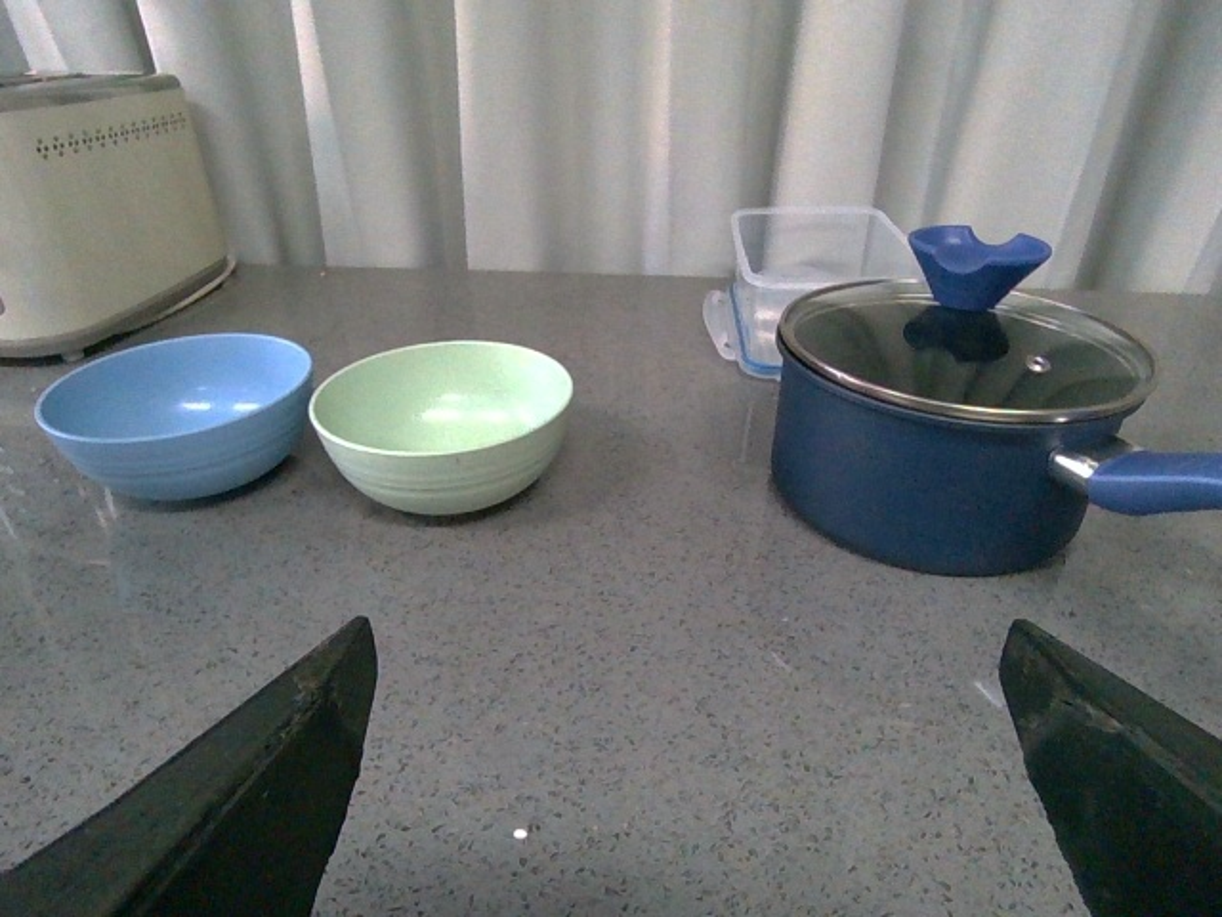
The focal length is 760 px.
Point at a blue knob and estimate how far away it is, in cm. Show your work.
Location: (969, 272)
Opposite edges: (980, 241), (980, 310)
Size in the image = 310 − 241 = 69 px
True size ≈ 3.3 cm
Distance from the camera = focal length × true size / size in the image = 760 × 3.3 / 69 = 36.3 cm
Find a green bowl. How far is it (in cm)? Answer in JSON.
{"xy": [443, 428], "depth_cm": 45.0}
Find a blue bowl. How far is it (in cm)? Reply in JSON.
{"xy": [172, 419], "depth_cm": 45.2}
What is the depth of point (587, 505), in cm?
40.5
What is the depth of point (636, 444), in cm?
46.1
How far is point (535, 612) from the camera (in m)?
0.33
